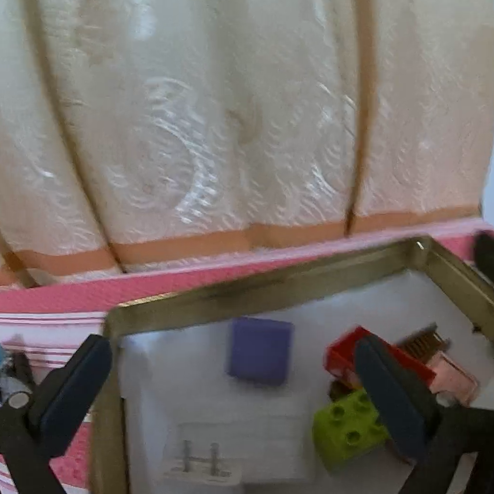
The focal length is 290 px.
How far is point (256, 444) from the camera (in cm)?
13.3
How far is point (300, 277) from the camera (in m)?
0.231
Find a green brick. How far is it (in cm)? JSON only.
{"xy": [348, 427], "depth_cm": 11.7}
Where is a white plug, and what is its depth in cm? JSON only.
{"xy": [204, 477], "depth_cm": 10.5}
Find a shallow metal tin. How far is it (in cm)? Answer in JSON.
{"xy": [278, 274], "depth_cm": 22.5}
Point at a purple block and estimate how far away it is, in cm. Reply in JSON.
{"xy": [260, 350], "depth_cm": 18.0}
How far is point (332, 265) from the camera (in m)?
0.233
